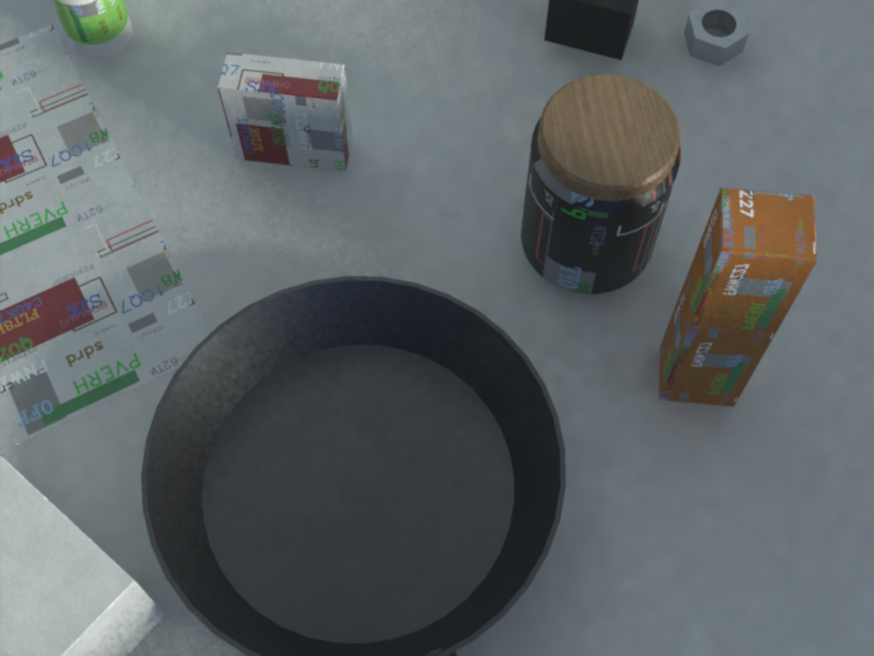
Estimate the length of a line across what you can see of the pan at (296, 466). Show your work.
Real span ~ 23.9 cm
Opposite edges: (142, 466), (564, 466)
Span in the image = 564 - 142 = 422 px
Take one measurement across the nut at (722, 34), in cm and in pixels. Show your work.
Real span ~ 4.3 cm
Opposite edges: (687, 22), (745, 42)
Span in the image = sqrt((745 - 687)**2 + (42 - 22)**2) = 61 px
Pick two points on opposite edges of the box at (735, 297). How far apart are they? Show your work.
Real span ~ 5.9 cm
Opposite edges: (685, 278), (785, 316)
Span in the image = sqrt((785 - 685)**2 + (316 - 278)**2) = 107 px
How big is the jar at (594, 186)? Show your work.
Real span ~ 14.2 cm
Opposite edges: (564, 289), (628, 76)
Span in the image = sqrt((628 - 564)**2 + (289 - 76)**2) = 222 px
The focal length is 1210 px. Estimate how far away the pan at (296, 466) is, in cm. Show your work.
Distance from the camera = focal length * real span / span in the image = 1210 * 23.9 / 422 = 68.5 cm
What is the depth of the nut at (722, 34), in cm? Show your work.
Distance from the camera = focal length * real span / span in the image = 1210 * 4.3 / 61 = 85.3 cm
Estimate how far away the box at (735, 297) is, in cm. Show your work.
Distance from the camera = focal length * real span / span in the image = 1210 * 5.9 / 107 = 66.7 cm
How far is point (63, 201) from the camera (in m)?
0.82
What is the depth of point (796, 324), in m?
0.78
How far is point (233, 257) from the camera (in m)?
0.80
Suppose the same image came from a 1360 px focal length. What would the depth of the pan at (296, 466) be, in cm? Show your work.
Distance from the camera = focal length * real span / span in the image = 1360 * 23.9 / 422 = 77.0 cm
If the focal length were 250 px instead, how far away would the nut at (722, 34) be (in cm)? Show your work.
Distance from the camera = focal length * real span / span in the image = 250 * 4.3 / 61 = 17.6 cm
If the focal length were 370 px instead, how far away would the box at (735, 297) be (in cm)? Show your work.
Distance from the camera = focal length * real span / span in the image = 370 * 5.9 / 107 = 20.4 cm
